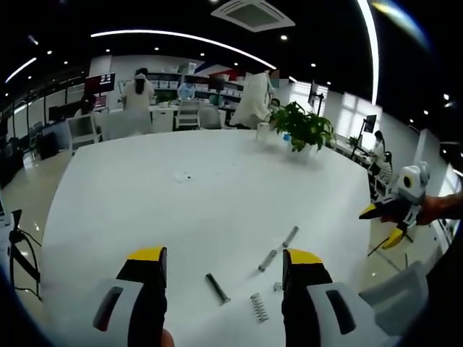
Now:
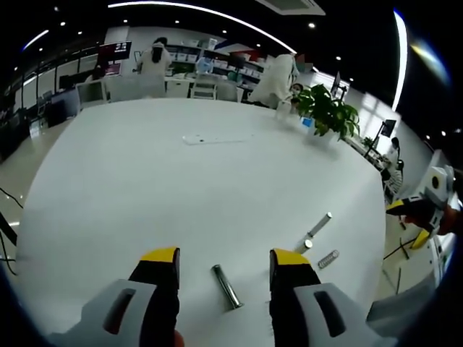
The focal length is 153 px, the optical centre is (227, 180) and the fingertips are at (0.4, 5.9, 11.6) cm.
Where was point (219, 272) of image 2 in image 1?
[211, 279]
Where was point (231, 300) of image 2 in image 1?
[221, 298]
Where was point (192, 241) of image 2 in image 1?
[189, 259]
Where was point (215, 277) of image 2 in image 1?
[209, 283]
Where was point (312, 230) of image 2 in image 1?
[286, 241]
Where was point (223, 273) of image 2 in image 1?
[215, 280]
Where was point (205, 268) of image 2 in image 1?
[200, 278]
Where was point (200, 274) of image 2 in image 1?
[197, 282]
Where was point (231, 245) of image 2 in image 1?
[220, 259]
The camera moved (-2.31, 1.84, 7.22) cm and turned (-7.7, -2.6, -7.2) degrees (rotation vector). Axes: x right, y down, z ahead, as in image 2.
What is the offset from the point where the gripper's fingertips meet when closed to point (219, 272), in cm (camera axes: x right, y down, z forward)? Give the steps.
In image 1: (211, 279)
Lens distortion: too large to triangulate
Depth by eye ~ 15.4 cm
Right of the camera ~ -0.9 cm
Down from the camera ~ 10.6 cm
From the fingertips = (right, down, depth) - fingertips = (-0.9, 10.6, 15.4) - (0.4, 5.9, 11.6) = (-1.3, 4.7, 3.8) cm
Would the fingertips close on that exact spot? no
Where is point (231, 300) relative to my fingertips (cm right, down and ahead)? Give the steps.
In image 1: (221, 298)
Lens distortion: too large to triangulate
Depth by eye ~ 12.7 cm
Right of the camera ~ 0.5 cm
Down from the camera ~ 12.8 cm
From the fingertips = (right, down, depth) - fingertips = (0.5, 12.8, 12.7) - (0.4, 5.9, 11.6) = (0.1, 6.9, 1.1) cm
Would the fingertips close on that exact spot? no
